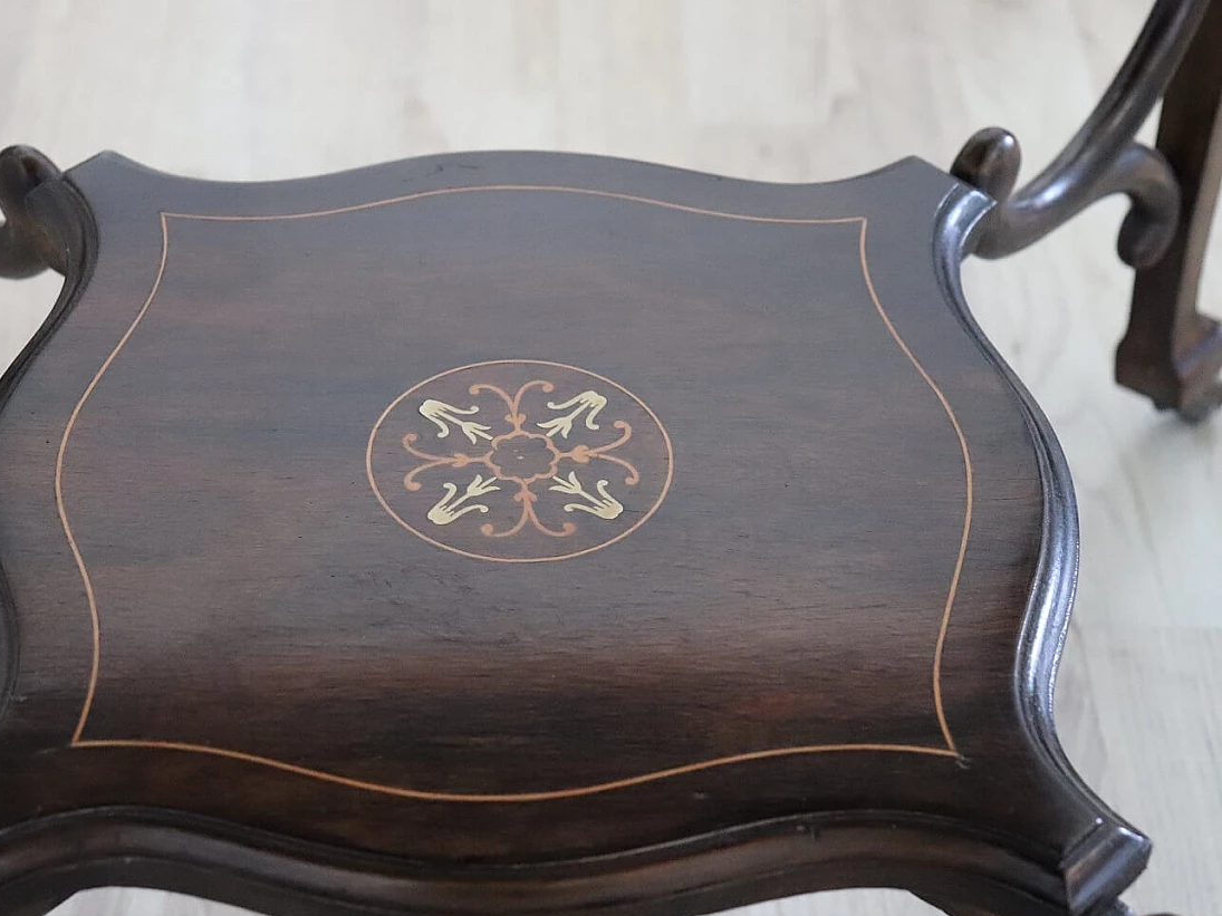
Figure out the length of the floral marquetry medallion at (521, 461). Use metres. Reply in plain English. End to end, the floral marquetry medallion at (521, 461) spans about 0.095 m.
